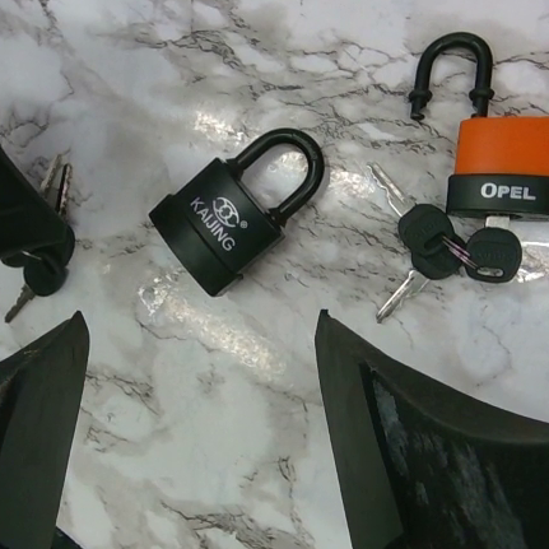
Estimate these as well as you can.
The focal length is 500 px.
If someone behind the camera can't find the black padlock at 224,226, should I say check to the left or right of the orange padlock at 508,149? left
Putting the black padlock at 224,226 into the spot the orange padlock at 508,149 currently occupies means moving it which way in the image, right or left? right
